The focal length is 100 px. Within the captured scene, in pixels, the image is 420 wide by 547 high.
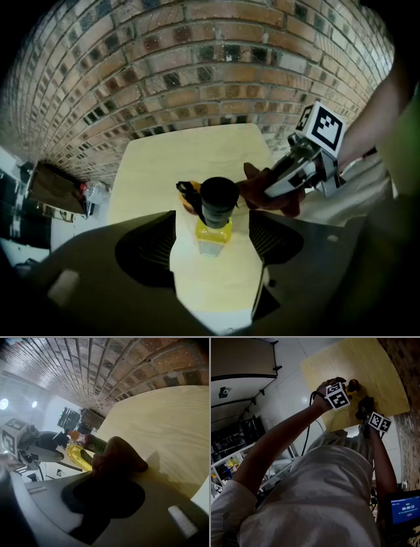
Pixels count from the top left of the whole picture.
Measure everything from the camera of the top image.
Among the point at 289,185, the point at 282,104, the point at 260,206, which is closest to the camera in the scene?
the point at 289,185

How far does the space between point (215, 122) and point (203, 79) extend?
0.174 metres

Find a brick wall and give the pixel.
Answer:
(198,66)

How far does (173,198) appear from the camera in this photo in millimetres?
266

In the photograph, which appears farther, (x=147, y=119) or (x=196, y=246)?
(x=147, y=119)

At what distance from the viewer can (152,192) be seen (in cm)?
27.6

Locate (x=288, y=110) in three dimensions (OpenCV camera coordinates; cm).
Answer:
(34.1, -24.1, 33.6)

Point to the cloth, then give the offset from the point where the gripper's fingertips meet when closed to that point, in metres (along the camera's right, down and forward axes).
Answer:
[260,189], offset (0.086, -0.007, 0.063)

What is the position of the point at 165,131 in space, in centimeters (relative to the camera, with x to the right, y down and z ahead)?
(-19.7, -15.1, 39.8)

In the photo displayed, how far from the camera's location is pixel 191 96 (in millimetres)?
286

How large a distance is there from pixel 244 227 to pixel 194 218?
131 millimetres

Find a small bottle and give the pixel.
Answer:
[217, 196]

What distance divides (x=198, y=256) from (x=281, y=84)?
22.89 inches

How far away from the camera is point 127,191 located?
11.09 inches

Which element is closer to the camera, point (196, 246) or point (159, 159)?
point (196, 246)

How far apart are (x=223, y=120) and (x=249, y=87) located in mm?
159

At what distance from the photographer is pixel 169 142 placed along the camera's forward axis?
1.227 ft

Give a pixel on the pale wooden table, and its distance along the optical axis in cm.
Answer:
(191, 158), 32.7 cm

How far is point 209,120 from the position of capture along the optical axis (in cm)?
37.5

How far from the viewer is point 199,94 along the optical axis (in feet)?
0.921

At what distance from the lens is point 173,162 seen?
326 mm
